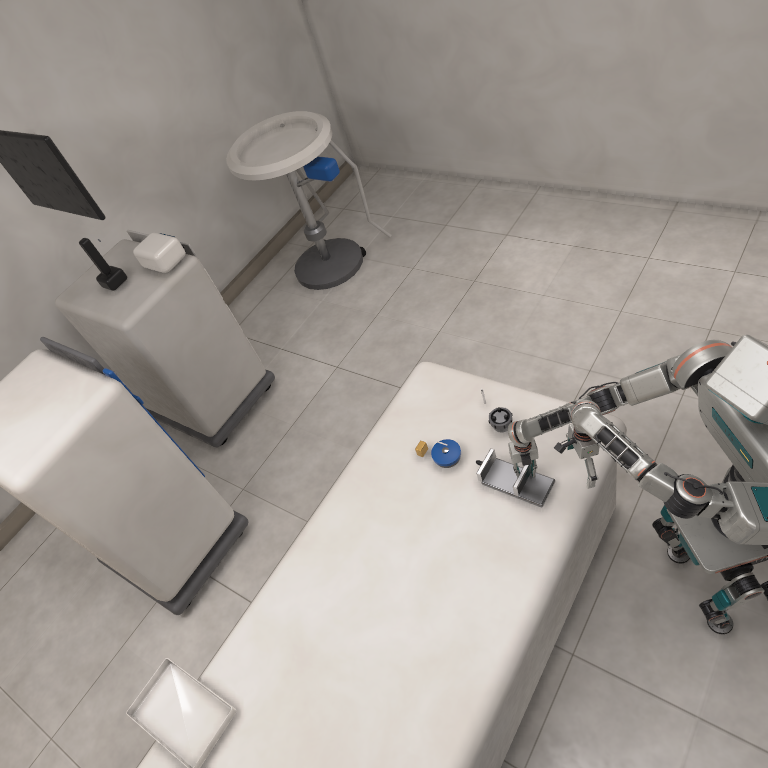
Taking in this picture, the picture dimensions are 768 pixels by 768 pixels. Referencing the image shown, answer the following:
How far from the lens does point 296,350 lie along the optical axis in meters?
4.41

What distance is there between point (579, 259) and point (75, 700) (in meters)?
3.87

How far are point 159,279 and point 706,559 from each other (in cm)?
284.6

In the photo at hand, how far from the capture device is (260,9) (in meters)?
4.49

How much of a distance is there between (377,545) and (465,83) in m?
3.50

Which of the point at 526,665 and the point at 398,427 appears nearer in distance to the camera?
the point at 526,665

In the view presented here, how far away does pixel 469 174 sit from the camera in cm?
516.1

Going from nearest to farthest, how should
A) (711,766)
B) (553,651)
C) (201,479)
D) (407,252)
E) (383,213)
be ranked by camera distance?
(711,766) < (553,651) < (201,479) < (407,252) < (383,213)

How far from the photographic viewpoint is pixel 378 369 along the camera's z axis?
408.7 cm

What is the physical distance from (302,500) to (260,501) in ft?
0.85

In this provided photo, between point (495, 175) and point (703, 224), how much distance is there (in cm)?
160.1

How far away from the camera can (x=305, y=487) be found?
11.960 ft

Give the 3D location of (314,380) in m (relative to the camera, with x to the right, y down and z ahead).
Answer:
(-0.454, -0.023, 4.174)

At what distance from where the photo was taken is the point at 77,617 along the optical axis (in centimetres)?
348.9

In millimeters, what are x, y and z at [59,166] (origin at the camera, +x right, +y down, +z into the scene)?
(-1420, -952, 2799)

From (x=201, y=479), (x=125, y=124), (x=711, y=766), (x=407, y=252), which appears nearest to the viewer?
(x=711, y=766)

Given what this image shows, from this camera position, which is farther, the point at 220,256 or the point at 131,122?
the point at 220,256

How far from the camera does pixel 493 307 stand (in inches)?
164.27

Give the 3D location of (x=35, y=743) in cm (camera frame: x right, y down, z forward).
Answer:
(-168.6, 173.9, 309.4)

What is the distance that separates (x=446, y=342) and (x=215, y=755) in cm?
263.6

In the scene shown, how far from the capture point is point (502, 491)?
8.168 ft

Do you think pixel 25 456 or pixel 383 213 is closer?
pixel 25 456

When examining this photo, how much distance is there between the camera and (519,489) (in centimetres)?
243.3
